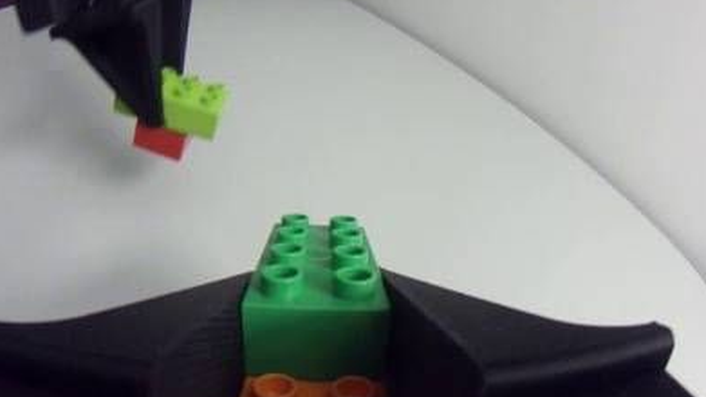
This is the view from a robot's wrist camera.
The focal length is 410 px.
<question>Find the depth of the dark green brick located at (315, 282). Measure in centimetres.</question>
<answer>10.0 centimetres</answer>
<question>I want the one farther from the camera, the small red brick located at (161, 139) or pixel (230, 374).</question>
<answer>The small red brick located at (161, 139)</answer>
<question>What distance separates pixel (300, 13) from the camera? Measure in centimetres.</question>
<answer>62.9 centimetres</answer>
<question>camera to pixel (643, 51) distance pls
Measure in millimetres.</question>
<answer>473 millimetres</answer>
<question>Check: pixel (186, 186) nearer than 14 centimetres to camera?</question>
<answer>No</answer>
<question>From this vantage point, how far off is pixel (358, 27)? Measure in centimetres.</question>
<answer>65.1 centimetres</answer>
